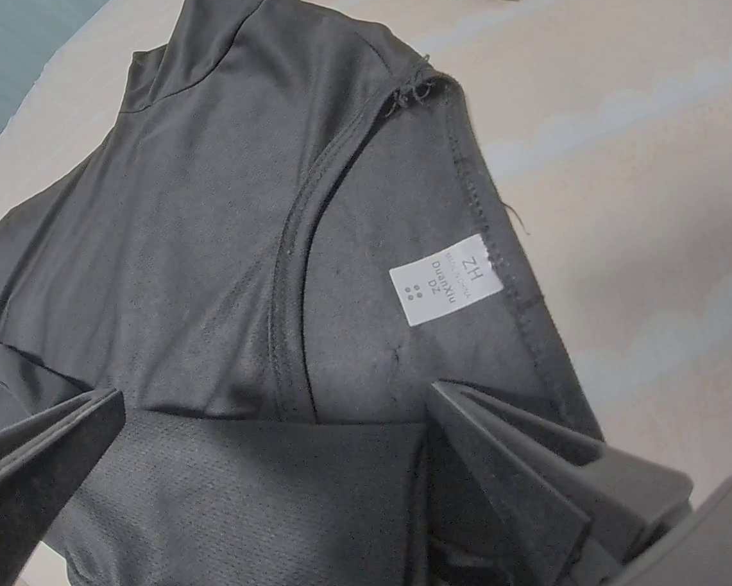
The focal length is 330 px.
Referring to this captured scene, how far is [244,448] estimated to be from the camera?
0.325 ft

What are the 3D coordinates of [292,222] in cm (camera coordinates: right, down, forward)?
(-2.8, -2.8, 12.7)

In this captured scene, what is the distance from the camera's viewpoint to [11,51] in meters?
0.756

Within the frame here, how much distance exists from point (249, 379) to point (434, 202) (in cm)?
9.1

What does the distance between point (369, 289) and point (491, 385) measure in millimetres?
49

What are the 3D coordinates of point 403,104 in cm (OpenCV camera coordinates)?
(1.8, -7.3, 12.2)

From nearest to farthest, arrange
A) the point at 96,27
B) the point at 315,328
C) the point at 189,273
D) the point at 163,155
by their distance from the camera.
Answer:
the point at 315,328, the point at 189,273, the point at 163,155, the point at 96,27

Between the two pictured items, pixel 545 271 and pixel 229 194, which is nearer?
pixel 545 271

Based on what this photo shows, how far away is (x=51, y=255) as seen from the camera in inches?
7.39

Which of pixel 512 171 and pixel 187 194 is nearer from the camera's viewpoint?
pixel 512 171

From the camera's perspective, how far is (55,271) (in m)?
0.180

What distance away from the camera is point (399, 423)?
0.324ft

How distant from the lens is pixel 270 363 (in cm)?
11.6

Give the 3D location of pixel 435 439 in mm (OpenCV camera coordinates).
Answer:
(21, 42, 98)

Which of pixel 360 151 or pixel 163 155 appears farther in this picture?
pixel 163 155

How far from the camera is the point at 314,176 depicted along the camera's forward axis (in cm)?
12.9

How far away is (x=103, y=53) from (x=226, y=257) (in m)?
0.568

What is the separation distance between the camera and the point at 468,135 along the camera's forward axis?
11.7cm

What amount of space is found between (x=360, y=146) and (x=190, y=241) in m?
0.091

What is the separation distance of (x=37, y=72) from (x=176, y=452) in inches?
87.77

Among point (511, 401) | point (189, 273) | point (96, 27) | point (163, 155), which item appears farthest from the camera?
point (96, 27)

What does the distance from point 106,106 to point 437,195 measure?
368 millimetres

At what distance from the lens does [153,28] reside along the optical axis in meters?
0.284
